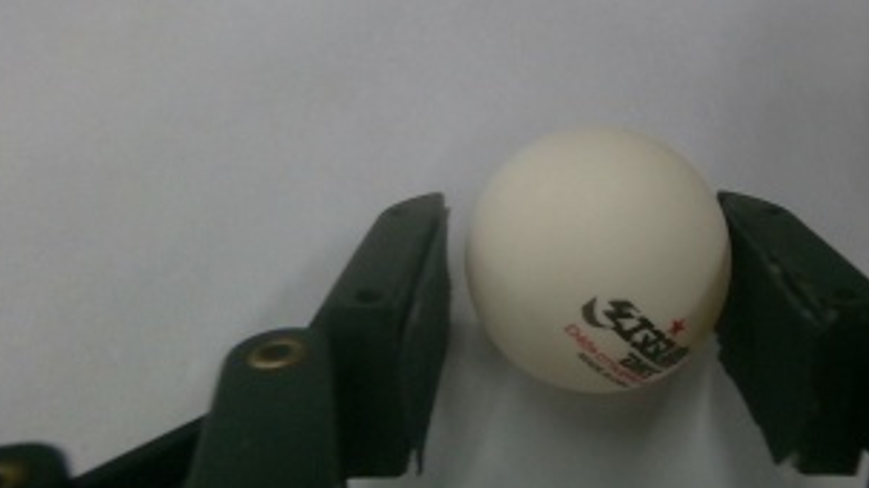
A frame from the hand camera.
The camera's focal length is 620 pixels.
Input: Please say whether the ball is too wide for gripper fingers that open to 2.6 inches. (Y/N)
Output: N
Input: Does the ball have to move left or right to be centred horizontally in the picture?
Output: left
